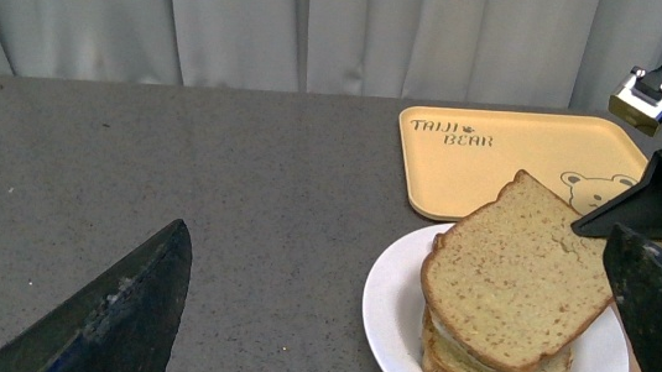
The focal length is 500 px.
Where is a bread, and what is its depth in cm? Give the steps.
Pixel: (515, 286)
Opposite edges: (460, 220), (573, 338)
Apparent size = √((573 − 460)² + (338 − 220)²) = 163 px
Physical size ≈ 11.3 cm
Distance from the camera = focal length × physical size ÷ apparent size = 500 × 11.3 ÷ 163 = 34.7 cm
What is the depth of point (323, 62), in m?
0.713
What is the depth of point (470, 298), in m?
0.352
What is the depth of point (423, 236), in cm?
45.5
